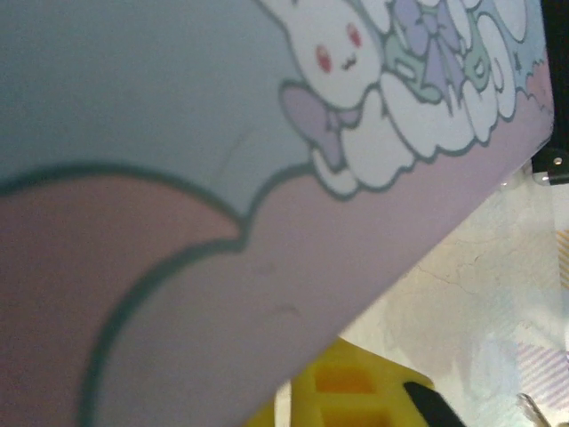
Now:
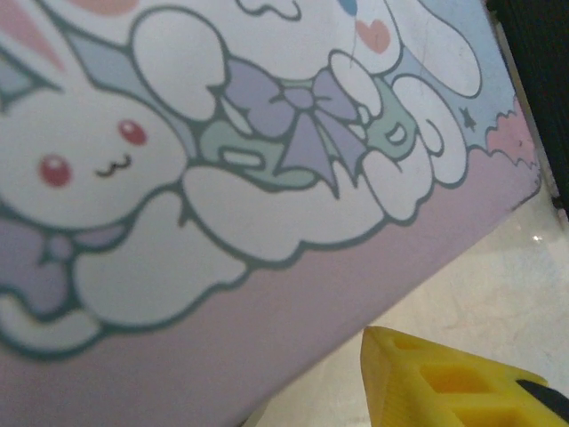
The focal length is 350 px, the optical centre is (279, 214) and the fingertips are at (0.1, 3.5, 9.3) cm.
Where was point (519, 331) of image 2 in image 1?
[478, 255]
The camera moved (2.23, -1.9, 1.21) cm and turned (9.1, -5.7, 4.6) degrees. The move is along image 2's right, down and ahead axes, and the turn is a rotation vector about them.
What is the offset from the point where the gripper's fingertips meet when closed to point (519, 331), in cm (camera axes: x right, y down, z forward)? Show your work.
Match in image 1: (478, 255)
Lens distortion: small
Corrected for the turn = (478, 255) rotated by (-9.1, 5.7, -4.6) degrees = (539, 298)
Shift in y = 298 − 331 = -33 px
Pixels from centre = 298 − 214 = 84 px
Depth = (focal length × move down − pixels from centre × move ahead) / shift = (350 × (-1.9) − 84 × 1.21) / (-33) = (-665 − 101.64) / (-33) = -766.64 / (-33) = 23.2 cm
Right of the camera ≈ 16.1 cm
Down from the camera ≈ 7.8 cm
Offset = (right, down, depth) − fingertips = (16.1, 7.8, 23.2) − (0.1, 3.5, 9.3) = (16.0, 4.3, 13.9) cm
Is that point where the fingertips would close? no
